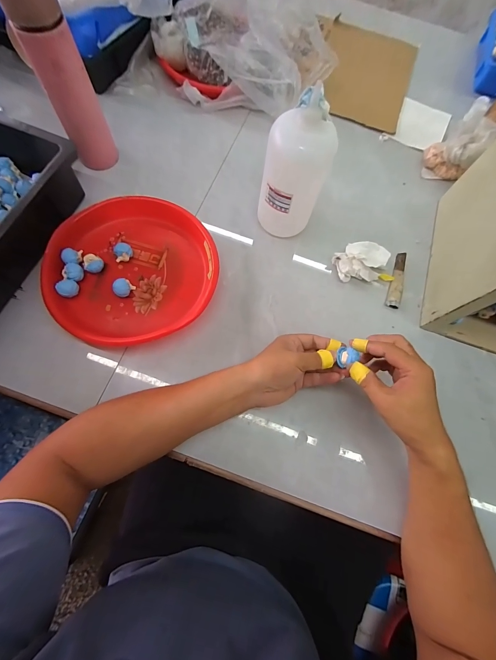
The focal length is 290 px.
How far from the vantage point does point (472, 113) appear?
0.61 metres

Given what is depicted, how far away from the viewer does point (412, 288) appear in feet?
1.64

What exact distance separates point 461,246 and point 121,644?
2.019ft

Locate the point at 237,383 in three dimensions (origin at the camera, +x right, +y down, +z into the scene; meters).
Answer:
(-0.013, 0.067, 0.354)

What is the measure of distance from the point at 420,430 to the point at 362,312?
21.1 cm

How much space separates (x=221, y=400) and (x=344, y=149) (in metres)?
0.58

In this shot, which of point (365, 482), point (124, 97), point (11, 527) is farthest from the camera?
point (124, 97)

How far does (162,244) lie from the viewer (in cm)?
48.6

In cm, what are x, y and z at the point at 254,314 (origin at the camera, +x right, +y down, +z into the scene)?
(1.1, -2.5, 46.0)

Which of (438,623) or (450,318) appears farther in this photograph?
(450,318)

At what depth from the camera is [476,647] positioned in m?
0.29

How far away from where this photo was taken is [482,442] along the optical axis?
42.8cm

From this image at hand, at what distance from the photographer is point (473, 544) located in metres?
0.32

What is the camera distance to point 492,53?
62.3cm

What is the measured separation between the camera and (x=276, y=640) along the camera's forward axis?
0.34m

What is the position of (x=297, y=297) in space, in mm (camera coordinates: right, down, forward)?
(82, -55, 478)

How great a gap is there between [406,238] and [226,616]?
63.2cm

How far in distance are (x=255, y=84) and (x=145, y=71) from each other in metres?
0.24

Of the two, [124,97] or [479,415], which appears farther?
[124,97]

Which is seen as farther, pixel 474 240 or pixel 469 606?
pixel 474 240

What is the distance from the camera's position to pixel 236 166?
1.834ft

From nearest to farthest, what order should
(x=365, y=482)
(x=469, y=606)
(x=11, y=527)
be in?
1. (x=11, y=527)
2. (x=469, y=606)
3. (x=365, y=482)

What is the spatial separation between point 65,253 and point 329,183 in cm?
49.4
